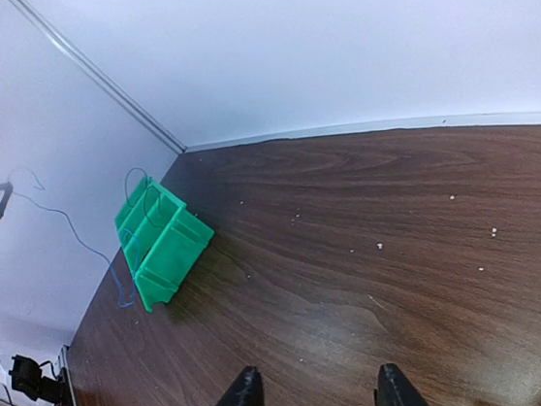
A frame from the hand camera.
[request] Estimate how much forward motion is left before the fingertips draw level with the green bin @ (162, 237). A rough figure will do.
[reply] 34 centimeters
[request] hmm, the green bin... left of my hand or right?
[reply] left
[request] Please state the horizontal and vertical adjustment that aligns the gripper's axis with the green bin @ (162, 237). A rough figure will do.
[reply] left 23 centimeters, down 14 centimeters
